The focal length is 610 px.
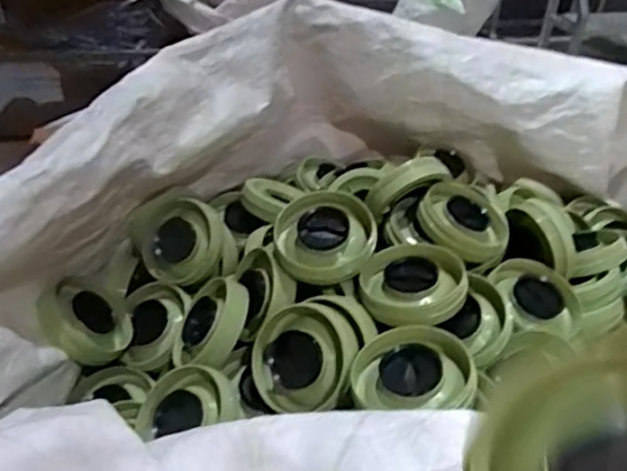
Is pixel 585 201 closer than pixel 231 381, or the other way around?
pixel 231 381

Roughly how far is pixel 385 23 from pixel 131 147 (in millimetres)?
546

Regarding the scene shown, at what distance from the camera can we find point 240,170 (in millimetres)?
1121

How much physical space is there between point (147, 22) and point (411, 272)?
1.625m

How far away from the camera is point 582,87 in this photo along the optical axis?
45.22 inches

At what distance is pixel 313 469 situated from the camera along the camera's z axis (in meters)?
0.476

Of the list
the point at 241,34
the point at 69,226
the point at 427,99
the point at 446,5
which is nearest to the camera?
the point at 69,226

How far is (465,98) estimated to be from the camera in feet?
3.701

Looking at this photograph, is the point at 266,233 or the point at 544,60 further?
the point at 544,60

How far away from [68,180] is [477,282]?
52.9 cm

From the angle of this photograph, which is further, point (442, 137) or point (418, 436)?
point (442, 137)

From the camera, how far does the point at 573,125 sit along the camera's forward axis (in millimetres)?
1161

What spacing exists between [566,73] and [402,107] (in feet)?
1.047

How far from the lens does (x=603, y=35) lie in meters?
2.300

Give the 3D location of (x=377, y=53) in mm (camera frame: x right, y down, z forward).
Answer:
(121, -346, 1157)

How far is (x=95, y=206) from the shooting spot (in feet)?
2.574

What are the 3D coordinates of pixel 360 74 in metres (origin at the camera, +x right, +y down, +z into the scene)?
(0.094, -0.319, 1.204)

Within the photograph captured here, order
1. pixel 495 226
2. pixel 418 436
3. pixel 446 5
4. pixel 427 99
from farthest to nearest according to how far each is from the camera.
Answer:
pixel 446 5
pixel 427 99
pixel 495 226
pixel 418 436

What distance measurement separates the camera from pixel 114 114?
79.3cm

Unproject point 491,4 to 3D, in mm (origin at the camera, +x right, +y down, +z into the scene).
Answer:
(753, -974, 2560)

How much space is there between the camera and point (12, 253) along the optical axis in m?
0.668

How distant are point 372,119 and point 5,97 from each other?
42.94 inches

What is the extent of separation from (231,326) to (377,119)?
0.601 meters
